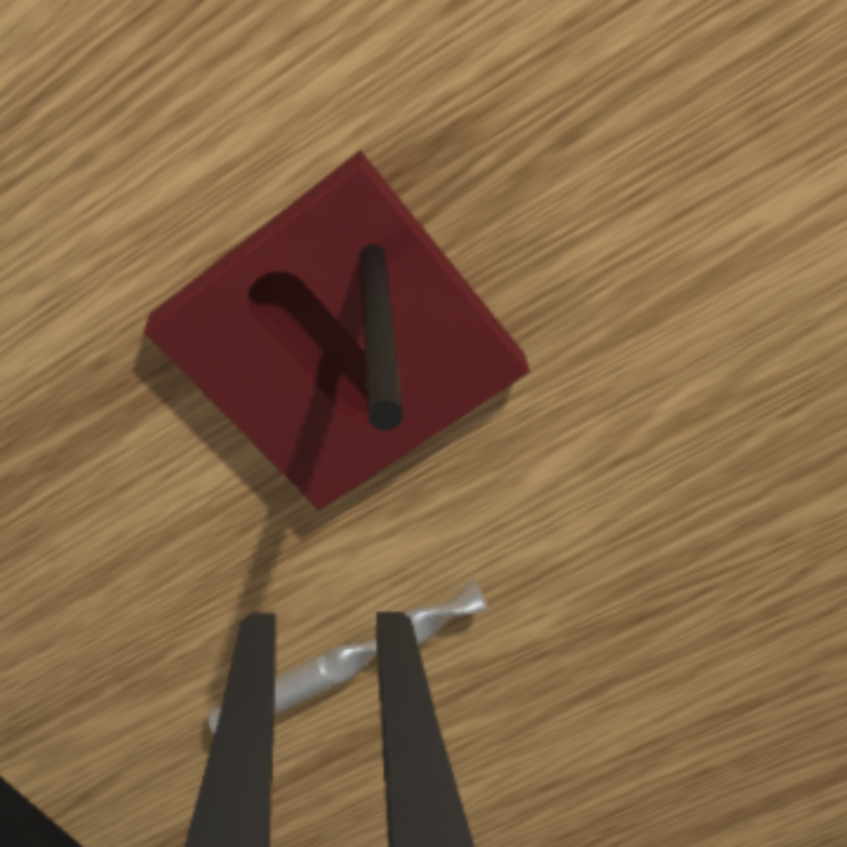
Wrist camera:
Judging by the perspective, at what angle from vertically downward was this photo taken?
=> 31 degrees.
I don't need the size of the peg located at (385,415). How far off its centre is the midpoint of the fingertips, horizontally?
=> 1.6 centimetres.
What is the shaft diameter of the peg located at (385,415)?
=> 0.6 centimetres.
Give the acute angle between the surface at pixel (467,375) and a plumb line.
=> 90 degrees.
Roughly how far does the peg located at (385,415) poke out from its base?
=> 7.0 centimetres.
